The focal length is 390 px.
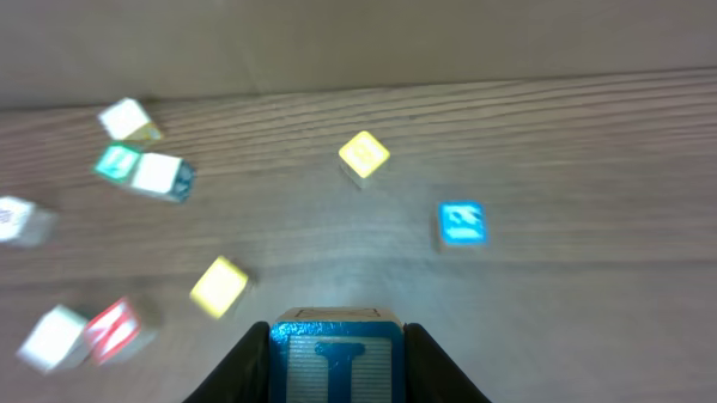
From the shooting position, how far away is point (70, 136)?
0.36 m

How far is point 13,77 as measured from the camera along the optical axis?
0.32 meters

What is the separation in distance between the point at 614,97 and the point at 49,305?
20.30 inches

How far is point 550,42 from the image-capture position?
0.31 metres

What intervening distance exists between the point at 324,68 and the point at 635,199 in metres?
0.28

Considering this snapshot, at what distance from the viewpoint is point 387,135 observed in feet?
1.13

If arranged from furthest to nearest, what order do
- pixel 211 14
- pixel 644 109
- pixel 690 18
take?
pixel 644 109
pixel 690 18
pixel 211 14

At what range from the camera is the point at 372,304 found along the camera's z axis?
30.2cm

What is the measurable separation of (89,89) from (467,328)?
1.260 ft

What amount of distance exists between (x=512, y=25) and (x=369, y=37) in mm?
108

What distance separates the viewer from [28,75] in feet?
1.06

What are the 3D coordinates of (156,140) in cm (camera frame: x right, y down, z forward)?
(-18.4, -5.6, 34.8)

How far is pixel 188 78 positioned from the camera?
1.100 feet

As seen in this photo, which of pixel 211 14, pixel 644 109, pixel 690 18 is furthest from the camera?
pixel 644 109

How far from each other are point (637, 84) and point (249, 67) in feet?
1.13

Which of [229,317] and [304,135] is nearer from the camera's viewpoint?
[229,317]

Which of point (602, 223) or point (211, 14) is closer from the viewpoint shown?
point (211, 14)

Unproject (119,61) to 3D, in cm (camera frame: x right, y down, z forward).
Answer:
(-19.5, -11.4, 30.9)

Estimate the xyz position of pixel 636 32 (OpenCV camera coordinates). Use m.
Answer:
(0.217, -0.132, 0.306)

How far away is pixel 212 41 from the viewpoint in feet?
0.96

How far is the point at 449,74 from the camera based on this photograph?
1.142ft

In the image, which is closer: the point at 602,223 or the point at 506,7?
the point at 506,7

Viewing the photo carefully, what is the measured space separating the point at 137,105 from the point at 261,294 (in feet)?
0.65
